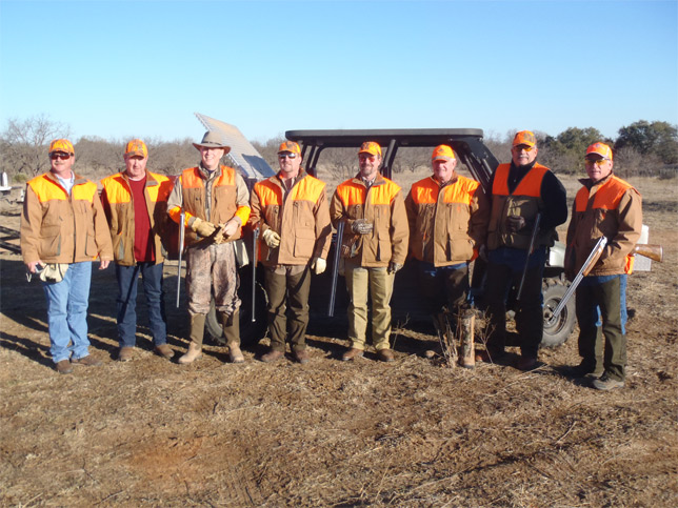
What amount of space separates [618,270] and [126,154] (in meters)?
3.92

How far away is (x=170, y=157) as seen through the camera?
30875mm

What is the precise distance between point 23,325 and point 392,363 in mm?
3953

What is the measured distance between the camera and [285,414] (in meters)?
4.06

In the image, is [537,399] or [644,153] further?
[644,153]

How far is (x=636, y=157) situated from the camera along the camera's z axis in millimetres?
29719

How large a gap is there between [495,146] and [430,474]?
14.0 m

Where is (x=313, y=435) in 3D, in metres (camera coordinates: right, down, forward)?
(-0.16, 1.14, 3.74)

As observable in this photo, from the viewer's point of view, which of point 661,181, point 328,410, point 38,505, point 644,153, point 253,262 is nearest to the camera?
point 38,505

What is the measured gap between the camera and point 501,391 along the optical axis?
14.6ft

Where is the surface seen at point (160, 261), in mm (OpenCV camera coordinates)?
(-1519, 63, 5074)

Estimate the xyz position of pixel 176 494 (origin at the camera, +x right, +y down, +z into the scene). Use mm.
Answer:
(-843, 1250, 3090)

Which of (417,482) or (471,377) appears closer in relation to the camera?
(417,482)

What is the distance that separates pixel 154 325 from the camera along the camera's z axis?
5227mm

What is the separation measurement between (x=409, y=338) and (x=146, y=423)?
2754 millimetres

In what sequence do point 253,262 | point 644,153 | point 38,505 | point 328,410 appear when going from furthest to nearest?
point 644,153 > point 253,262 > point 328,410 > point 38,505

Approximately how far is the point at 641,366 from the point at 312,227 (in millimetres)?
2985

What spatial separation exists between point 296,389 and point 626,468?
7.45 ft

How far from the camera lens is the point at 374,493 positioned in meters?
3.06

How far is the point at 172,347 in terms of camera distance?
5570 mm

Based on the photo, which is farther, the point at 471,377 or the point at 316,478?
the point at 471,377

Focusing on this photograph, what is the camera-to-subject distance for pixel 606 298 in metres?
4.42

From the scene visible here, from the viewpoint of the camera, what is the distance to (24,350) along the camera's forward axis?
5.43m
